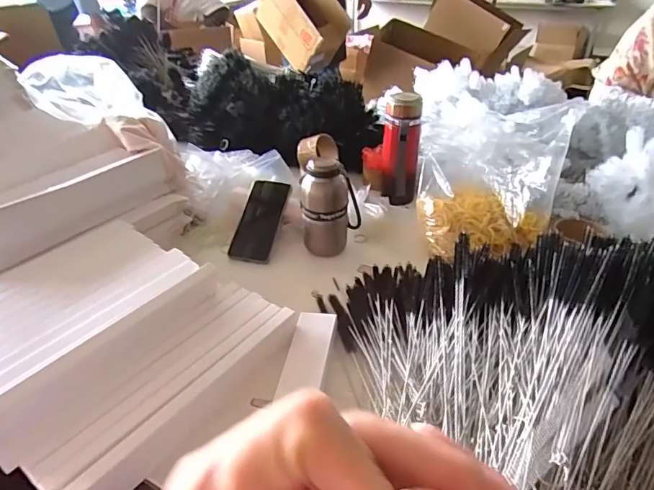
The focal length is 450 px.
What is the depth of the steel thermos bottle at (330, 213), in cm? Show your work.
Edge pixels: (323, 157), (334, 256)
Physical size ≈ 16.7 cm
Apparent size = √((334 − 323)² + (256 − 157)²) = 100 px
Distance from the camera = focal length × physical size ÷ apparent size = 450 × 16.7 ÷ 100 = 75.2 cm
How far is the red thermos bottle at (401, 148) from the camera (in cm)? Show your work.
Edge pixels: (405, 91), (396, 205)
Physical size ≈ 22.1 cm
Apparent size = √((405 − 396)² + (205 − 91)²) = 114 px
Distance from the camera = focal length × physical size ÷ apparent size = 450 × 22.1 ÷ 114 = 87.2 cm
